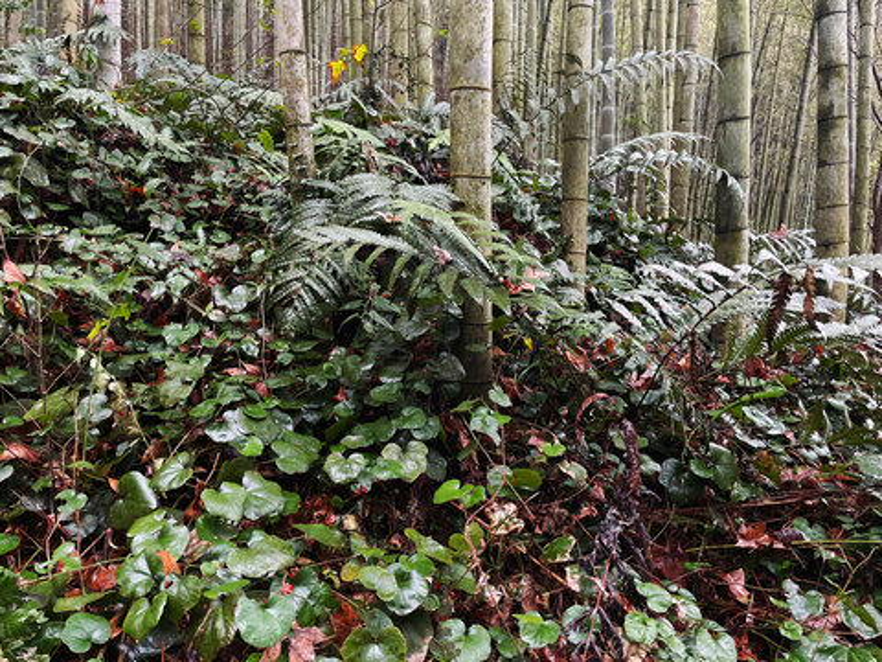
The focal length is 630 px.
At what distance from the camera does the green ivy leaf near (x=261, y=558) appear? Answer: 107cm
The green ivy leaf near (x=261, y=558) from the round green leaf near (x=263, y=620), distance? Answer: 11cm
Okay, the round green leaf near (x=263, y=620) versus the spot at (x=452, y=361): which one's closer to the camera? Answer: the round green leaf near (x=263, y=620)
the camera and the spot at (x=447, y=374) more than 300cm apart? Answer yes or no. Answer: no
